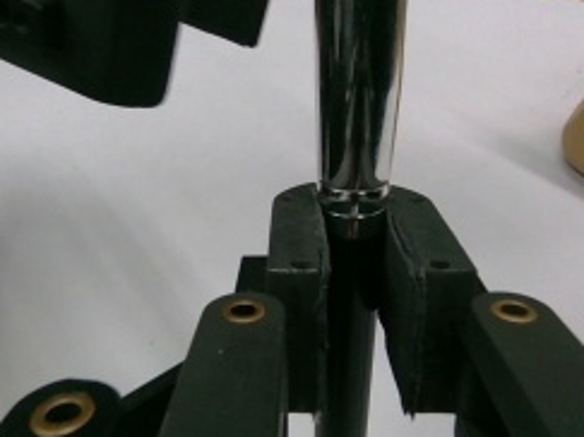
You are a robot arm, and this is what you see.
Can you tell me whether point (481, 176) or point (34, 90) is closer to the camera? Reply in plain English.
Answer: It's point (481, 176).
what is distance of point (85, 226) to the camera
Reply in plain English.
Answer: It's 26.9 cm away.
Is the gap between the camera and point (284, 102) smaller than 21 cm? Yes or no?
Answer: No.
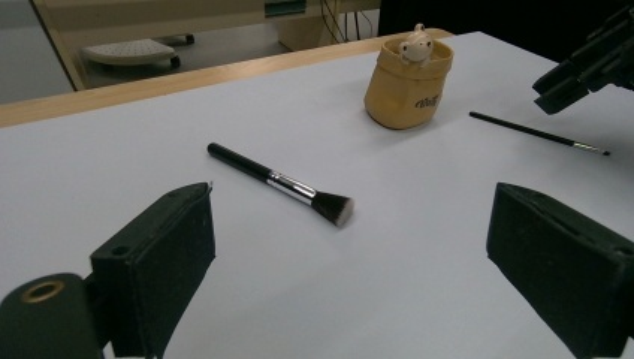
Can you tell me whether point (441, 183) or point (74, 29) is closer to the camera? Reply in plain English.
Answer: It's point (441, 183).
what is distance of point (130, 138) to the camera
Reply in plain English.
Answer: It's 31.9 cm away.
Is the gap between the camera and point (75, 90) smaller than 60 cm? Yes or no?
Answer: No.
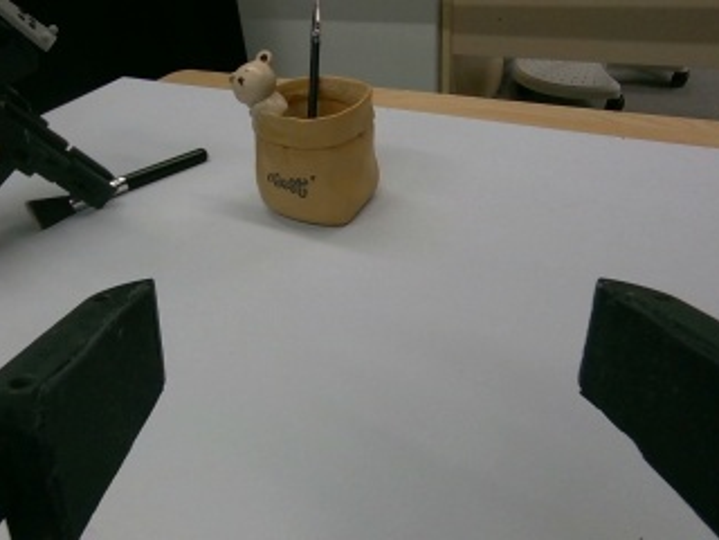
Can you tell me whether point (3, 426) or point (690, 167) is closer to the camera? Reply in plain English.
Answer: It's point (3, 426).
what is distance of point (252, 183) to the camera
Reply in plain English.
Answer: It's 38.5 cm away.
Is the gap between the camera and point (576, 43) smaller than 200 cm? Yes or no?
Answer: Yes.
